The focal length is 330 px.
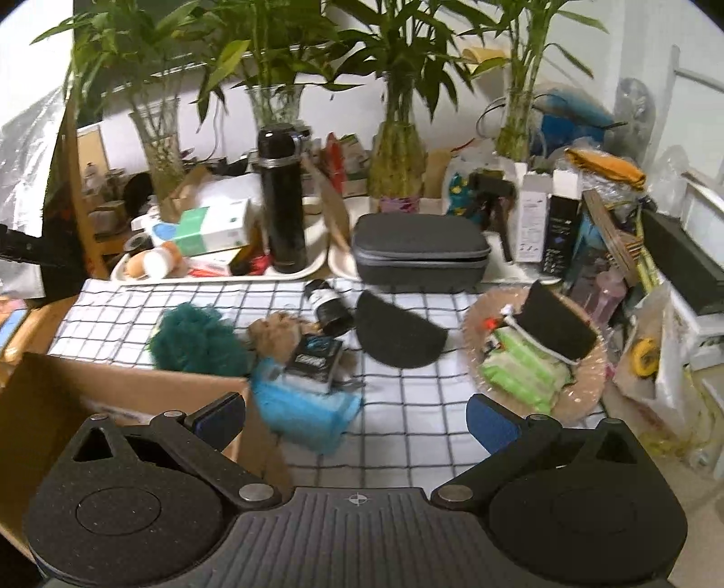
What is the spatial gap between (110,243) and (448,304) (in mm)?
980

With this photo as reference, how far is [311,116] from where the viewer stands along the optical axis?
94.6 cm

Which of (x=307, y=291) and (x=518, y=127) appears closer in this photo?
(x=307, y=291)

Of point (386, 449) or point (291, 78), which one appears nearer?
point (386, 449)

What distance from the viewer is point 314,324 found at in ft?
1.522

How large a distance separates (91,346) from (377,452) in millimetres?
475

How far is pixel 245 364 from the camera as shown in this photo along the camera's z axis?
38.5 centimetres

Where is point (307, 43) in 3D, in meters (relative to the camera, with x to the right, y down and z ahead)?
(-0.088, -0.483, 0.456)

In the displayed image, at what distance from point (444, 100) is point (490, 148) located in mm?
465

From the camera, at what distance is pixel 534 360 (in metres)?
0.370

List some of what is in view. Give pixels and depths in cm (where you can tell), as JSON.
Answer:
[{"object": "cardboard box", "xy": [68, 398]}, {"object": "mesh pouf", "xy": [197, 339]}, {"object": "checked cloth", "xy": [407, 407], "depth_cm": 37.7}]

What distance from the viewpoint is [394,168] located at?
1.940 feet

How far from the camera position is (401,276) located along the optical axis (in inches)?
19.05

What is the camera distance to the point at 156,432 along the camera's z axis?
0.073 meters

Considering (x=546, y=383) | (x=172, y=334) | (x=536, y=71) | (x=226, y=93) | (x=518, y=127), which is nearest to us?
(x=172, y=334)

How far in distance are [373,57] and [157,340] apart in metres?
0.530

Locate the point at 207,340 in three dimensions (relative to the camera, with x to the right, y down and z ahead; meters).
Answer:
(-0.159, 0.027, 0.338)

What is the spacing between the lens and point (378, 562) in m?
0.040
